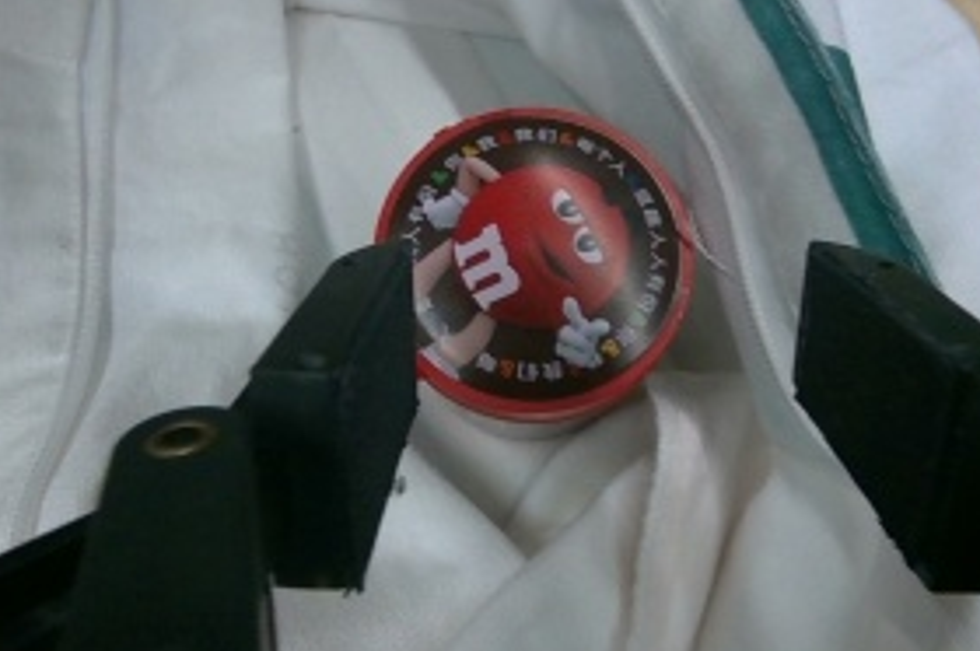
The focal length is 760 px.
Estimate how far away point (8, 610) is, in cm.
6.2
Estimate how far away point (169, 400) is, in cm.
18.1
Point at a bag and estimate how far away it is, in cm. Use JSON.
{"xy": [239, 1], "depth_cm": 23.0}
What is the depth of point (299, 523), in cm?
7.3
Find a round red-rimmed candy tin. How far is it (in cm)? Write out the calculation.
Pixel: (533, 208)
Endpoints: (497, 114), (592, 414)
Span in the image = sqrt((592 - 497)**2 + (414 - 114)**2) = 315 px
Actual span ~ 6.5 cm
Depth = focal length * actual span / span in the image = 760 * 6.5 / 315 = 15.7 cm
